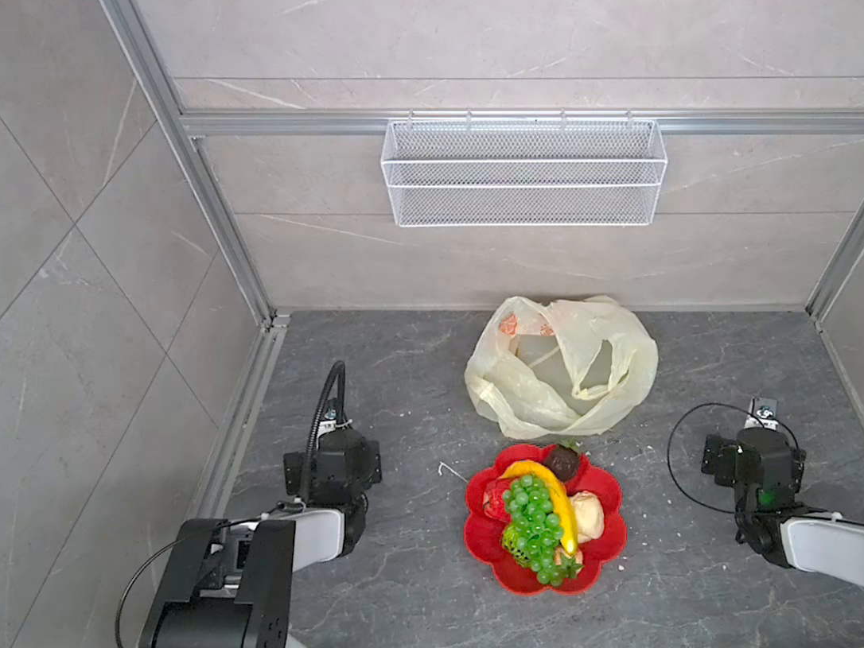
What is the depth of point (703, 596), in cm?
85.9
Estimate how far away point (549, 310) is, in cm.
102.7
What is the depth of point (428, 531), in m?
0.92
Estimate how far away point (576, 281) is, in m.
1.21
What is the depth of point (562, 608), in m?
0.85
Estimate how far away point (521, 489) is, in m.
0.83
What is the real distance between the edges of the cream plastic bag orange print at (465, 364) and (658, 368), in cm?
33.4
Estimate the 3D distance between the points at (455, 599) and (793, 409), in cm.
69.8
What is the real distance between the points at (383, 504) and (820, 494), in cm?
73.0
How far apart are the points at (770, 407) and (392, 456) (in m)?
0.61
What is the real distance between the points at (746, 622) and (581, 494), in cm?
29.6
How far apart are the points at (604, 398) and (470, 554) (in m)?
0.33
